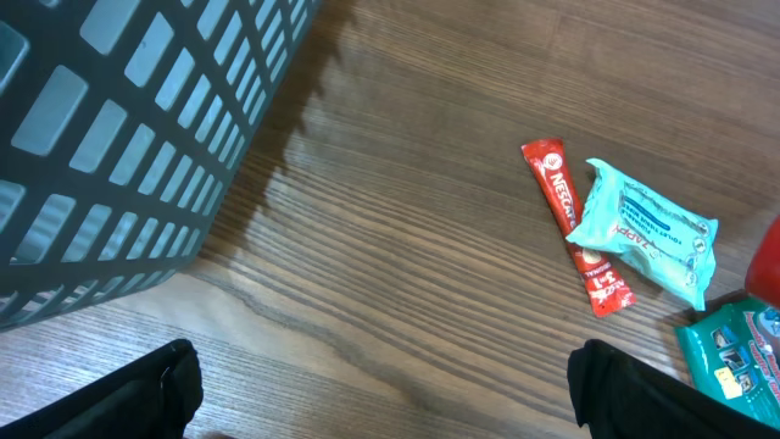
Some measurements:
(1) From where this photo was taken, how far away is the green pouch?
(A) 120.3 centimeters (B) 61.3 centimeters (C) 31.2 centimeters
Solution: C
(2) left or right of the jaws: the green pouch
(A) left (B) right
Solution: B
